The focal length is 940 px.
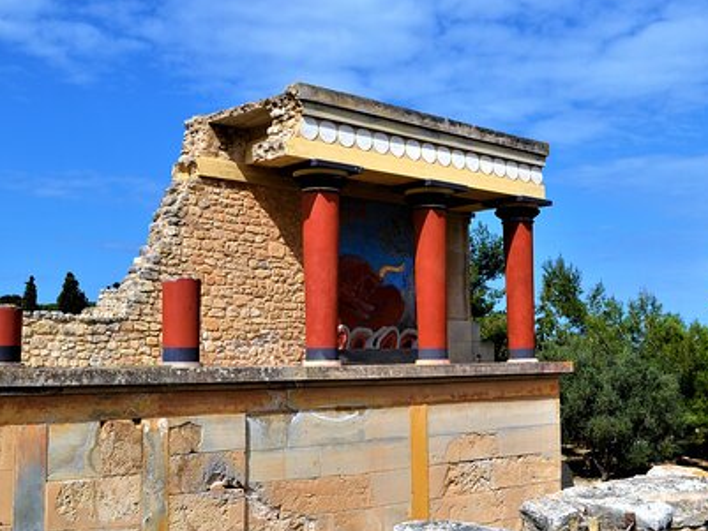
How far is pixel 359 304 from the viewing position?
48.8ft

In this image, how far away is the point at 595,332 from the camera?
25.1 meters

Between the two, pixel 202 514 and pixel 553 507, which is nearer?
pixel 202 514

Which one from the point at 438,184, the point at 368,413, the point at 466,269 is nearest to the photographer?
the point at 368,413

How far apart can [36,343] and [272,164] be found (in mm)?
3881

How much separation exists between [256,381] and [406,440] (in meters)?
2.34

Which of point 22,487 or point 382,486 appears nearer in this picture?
point 22,487

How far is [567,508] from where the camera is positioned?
34.4 feet

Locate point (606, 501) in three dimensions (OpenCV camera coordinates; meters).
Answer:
(2.89, 2.71, 10.77)

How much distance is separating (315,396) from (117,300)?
4.25 m

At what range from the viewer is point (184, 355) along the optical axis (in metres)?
9.46

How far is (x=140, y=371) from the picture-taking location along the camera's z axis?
26.7 ft

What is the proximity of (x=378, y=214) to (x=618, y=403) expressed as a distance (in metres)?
8.48

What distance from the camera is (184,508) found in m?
8.43

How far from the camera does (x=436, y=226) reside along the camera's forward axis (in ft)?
45.7

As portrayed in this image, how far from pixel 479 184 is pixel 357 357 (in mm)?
3318

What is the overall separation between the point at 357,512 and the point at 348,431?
2.80 ft

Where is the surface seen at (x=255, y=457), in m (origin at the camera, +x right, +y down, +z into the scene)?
(-0.95, 1.84, 9.03)

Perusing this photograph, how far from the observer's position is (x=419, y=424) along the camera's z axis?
425 inches

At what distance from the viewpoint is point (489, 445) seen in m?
11.8

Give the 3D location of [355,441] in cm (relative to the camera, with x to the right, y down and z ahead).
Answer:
(2, 188, 1004)

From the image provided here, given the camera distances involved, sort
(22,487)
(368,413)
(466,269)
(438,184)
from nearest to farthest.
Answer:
(22,487), (368,413), (438,184), (466,269)
